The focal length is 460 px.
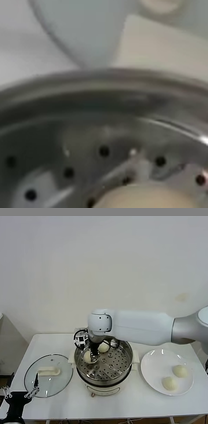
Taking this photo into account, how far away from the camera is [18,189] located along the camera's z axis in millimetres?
257

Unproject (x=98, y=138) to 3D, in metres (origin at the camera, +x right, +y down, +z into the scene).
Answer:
(-0.003, 0.020, 0.262)

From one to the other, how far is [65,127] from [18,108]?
33 millimetres

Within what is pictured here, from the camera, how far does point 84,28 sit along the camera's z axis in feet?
1.437

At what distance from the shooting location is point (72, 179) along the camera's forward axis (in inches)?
10.31

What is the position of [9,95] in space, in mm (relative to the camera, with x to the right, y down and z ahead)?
(-47, -3, 230)

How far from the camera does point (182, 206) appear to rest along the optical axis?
0.223 metres

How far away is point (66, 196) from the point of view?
26.0 cm

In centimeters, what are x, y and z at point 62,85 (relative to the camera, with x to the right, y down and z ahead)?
(-2.0, -0.8, 23.4)

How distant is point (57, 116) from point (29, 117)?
1.5 centimetres

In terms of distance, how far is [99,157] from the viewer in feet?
0.869

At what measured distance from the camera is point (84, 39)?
1.430 ft

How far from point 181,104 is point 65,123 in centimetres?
6.5

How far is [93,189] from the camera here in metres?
0.263

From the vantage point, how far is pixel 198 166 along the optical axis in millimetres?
260
